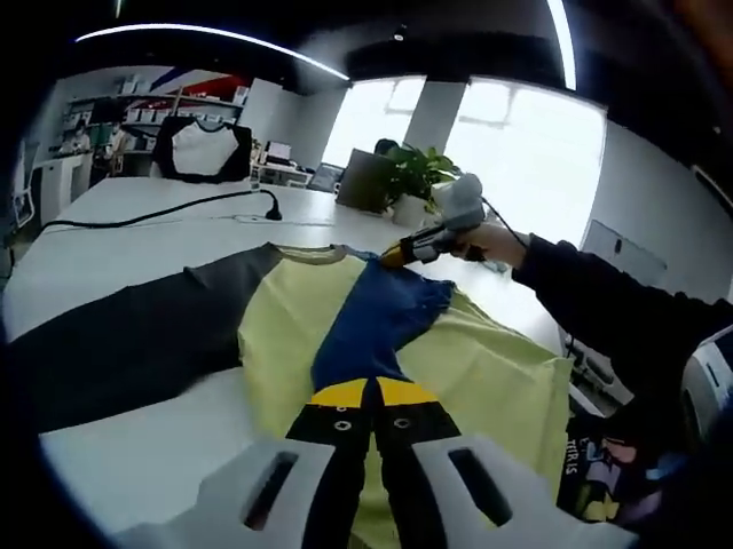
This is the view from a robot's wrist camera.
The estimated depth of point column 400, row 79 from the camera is 2815 mm.
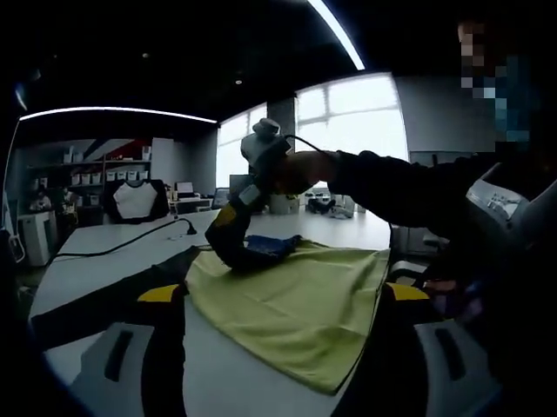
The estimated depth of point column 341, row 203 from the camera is 1078 mm.
